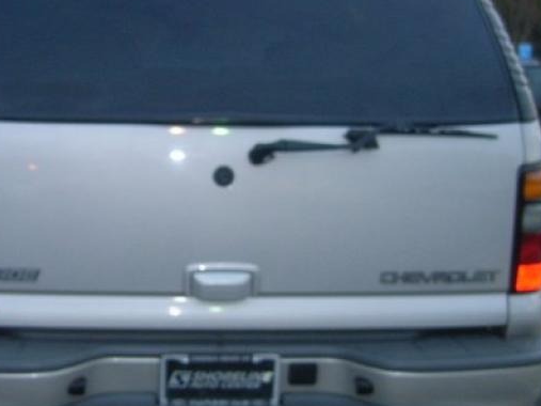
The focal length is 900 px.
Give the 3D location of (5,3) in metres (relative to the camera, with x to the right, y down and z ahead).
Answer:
(-0.82, -0.62, 2.75)

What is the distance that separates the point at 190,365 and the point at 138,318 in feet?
0.66

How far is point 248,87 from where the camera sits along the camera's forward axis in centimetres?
265

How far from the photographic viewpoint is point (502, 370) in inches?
105

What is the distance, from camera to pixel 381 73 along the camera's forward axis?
108 inches

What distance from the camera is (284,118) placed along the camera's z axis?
2.61 m

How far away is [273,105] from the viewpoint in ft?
8.65

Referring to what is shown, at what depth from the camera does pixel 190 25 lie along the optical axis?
2.74 m

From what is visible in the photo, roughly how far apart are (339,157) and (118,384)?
2.98 feet

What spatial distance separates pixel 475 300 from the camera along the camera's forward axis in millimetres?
2749

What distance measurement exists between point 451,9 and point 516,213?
2.30 ft

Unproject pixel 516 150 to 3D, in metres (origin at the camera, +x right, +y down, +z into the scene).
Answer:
(0.73, -0.16, 2.74)

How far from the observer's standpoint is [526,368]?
271 centimetres

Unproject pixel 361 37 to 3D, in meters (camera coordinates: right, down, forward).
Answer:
(0.28, -0.51, 2.80)

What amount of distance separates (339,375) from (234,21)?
1.11m

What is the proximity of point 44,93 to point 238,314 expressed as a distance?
854 mm

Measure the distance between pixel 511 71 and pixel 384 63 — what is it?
412mm

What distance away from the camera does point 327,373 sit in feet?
8.62
